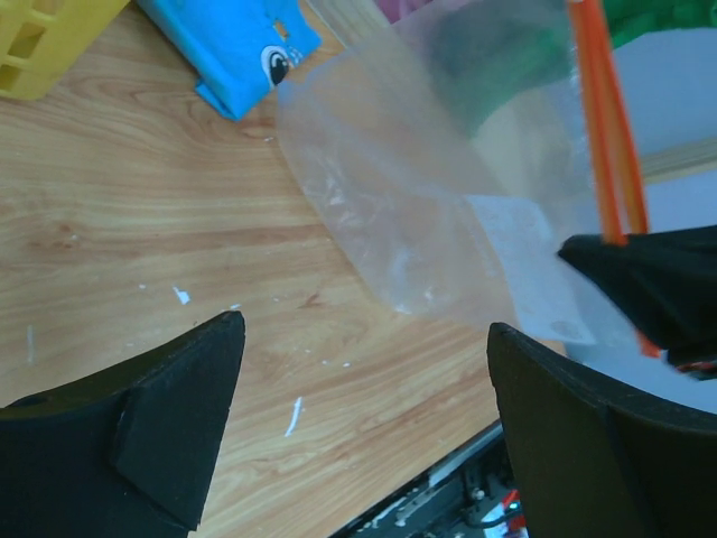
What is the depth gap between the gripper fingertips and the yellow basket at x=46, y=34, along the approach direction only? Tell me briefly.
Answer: Close to 0.126 meters.
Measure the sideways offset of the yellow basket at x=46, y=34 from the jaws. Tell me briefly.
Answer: Should be 0.148 meters left.
